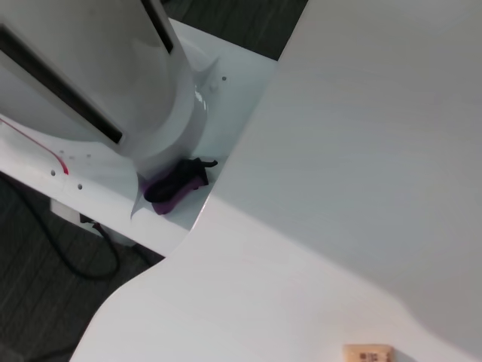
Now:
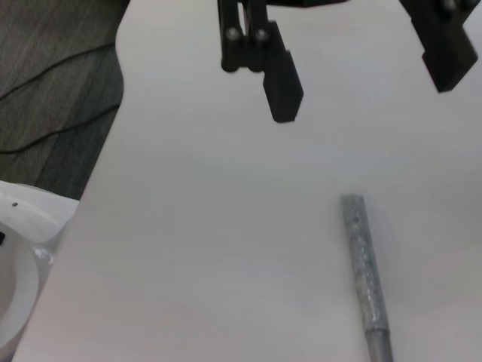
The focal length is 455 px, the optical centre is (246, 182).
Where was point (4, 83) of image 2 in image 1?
out of view
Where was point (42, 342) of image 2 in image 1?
[321, 24]
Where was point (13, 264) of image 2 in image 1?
[176, 76]
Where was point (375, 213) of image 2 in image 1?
out of view
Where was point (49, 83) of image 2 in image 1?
out of view
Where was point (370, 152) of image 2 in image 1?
out of view
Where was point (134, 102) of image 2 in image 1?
out of view
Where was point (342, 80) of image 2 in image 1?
out of view
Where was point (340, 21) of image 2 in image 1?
out of view
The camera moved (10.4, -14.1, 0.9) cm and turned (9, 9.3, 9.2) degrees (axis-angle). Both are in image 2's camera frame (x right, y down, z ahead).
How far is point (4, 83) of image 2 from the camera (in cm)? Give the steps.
Same point in image 1: out of view, so can't triangulate
Depth ≈ 120.3 cm
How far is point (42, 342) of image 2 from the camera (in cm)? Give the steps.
Same point in image 1: (321, 24)
Lens distortion: small
Without the rotation = (321, 24) rotated by (-9, -9.3, -9.2) degrees = (226, 98)
Shift in y = 98 - 342 = -244 px
Pixels from centre = 98 - 182 = -84 px
Depth = (focal length * move down - pixels from centre * move ahead) / shift = (455 * (-14.1) - (-84) * 0.9) / (-244) = (-6415.5 - (-75.6)) / (-244) = -6339.9 / (-244) = 26.0 cm
